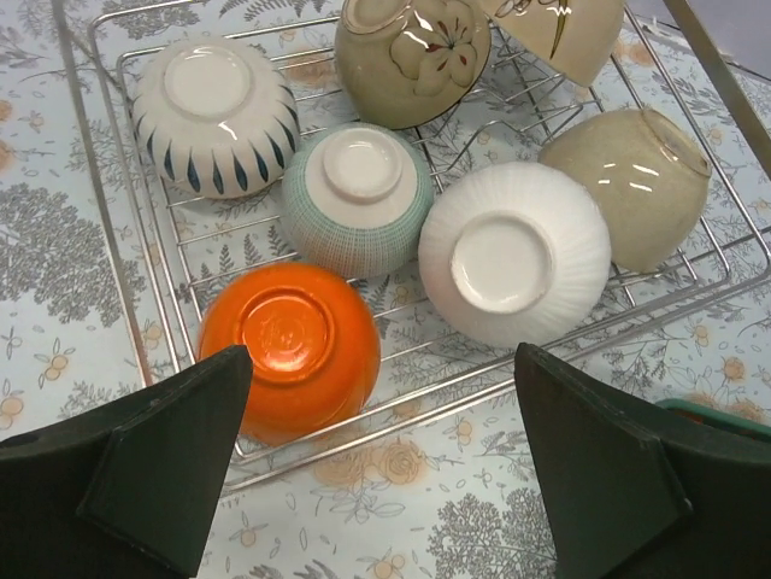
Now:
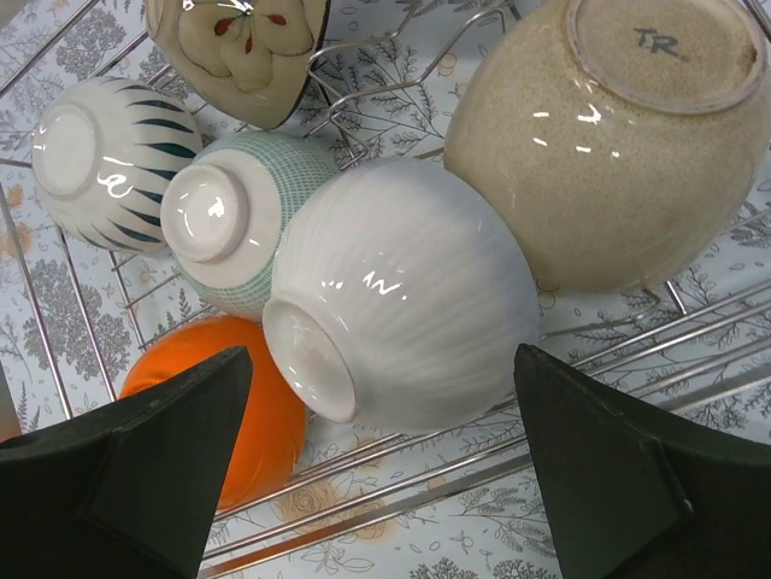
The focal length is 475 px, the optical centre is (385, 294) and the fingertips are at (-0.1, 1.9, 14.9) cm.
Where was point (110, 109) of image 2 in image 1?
[261, 67]
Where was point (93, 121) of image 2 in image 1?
[249, 69]
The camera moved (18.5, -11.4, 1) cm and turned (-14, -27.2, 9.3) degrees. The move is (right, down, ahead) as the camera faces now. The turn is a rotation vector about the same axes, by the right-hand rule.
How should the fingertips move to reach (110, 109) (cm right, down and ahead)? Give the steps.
In image 1: (261, 67)
Lens distortion: small
Corrected for the turn = (261, 67) rotated by (14, 27.2, -9.3) degrees = (439, -80)
Parallax in x = 439 − 110 = 329 px
Pixels from centre = 439 − 385 = 54 px
Depth = (focal length × move right − pixels from centre × move ahead) / parallax = (475 × 18.5 − 54 × 1) / 329 = (8787.5 − 54) / 329 = 8733.5 / 329 = 26.5 cm
Right of the camera ≈ -15.6 cm
Down from the camera ≈ -10.5 cm
Offset = (right, down, depth) − fingertips = (-15.6, -10.5, 26.5) − (-0.1, 1.9, 14.9) = (-15.5, -12.4, 11.6) cm
Is that point where the fingertips would close? no
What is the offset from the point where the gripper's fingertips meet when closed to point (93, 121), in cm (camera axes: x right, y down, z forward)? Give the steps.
In image 1: (249, 69)
Lens distortion: small
Corrected for the turn = (249, 69) rotated by (14, 27.2, -9.3) degrees = (427, -72)
Parallax in x = 427 − 93 = 334 px
Pixels from centre = 427 − 385 = 42 px
Depth = (focal length × move right − pixels from centre × move ahead) / parallax = (475 × 18.5 − 42 × 1) / 334 = (8787.5 − 42) / 334 = 8745.5 / 334 = 26.2 cm
Right of the camera ≈ -16.4 cm
Down from the camera ≈ -9.7 cm
Offset = (right, down, depth) − fingertips = (-16.4, -9.7, 26.2) − (-0.1, 1.9, 14.9) = (-16.3, -11.6, 11.3) cm
Is that point where the fingertips would close? no
